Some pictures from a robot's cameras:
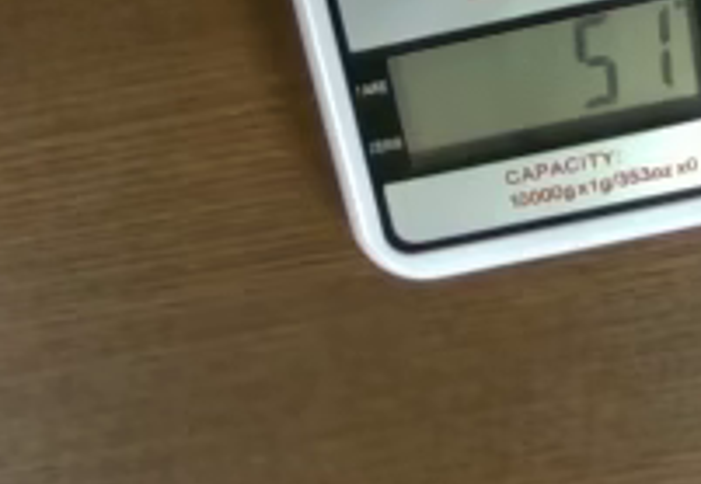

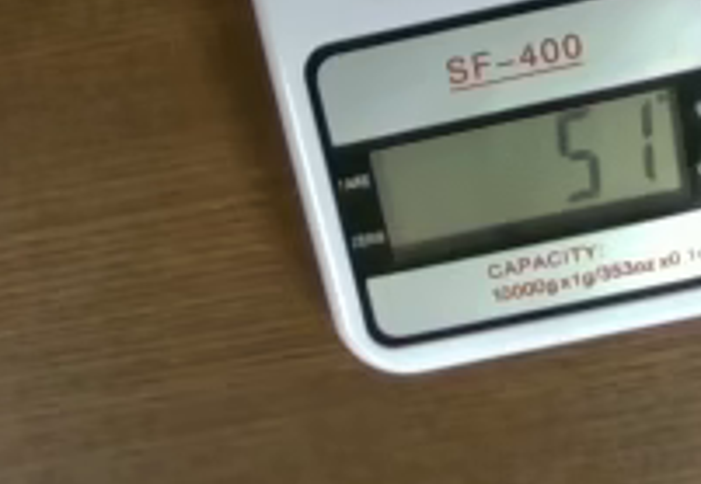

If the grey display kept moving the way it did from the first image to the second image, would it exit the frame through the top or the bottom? The bottom.
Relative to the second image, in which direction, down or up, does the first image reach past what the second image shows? Down.
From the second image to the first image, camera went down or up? Down.
